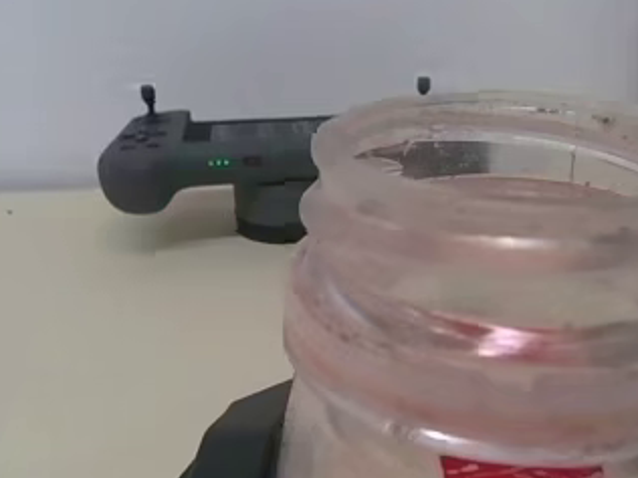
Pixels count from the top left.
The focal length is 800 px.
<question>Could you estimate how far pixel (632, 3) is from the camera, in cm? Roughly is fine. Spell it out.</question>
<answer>fifty-four centimetres</answer>
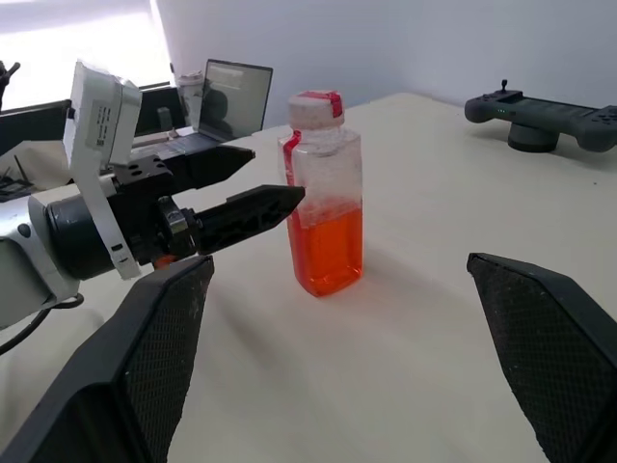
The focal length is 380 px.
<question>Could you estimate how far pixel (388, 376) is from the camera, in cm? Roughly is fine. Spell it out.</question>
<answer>twenty-five centimetres</answer>
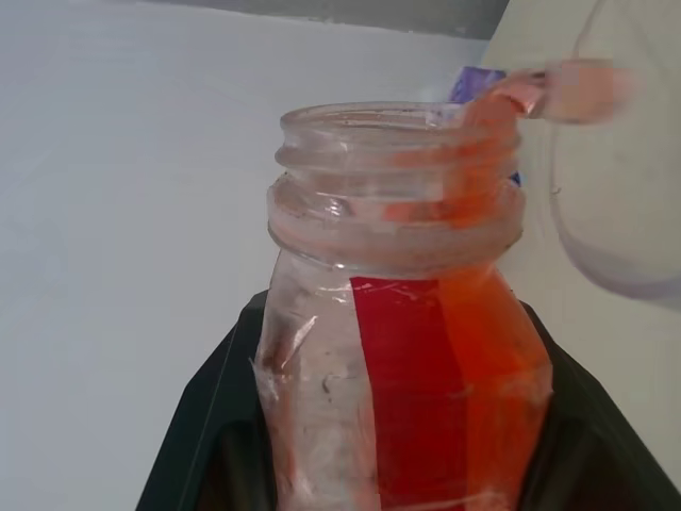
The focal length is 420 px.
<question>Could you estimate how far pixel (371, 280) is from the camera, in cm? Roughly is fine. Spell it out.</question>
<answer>six centimetres</answer>
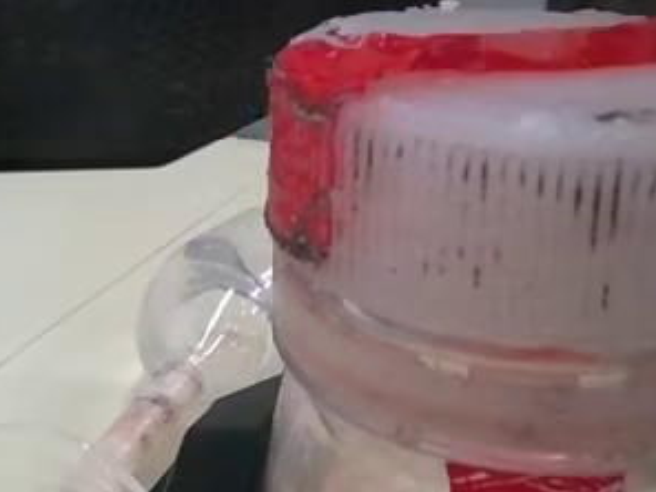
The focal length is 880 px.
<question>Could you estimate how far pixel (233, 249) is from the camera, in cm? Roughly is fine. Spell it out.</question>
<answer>thirty-one centimetres</answer>
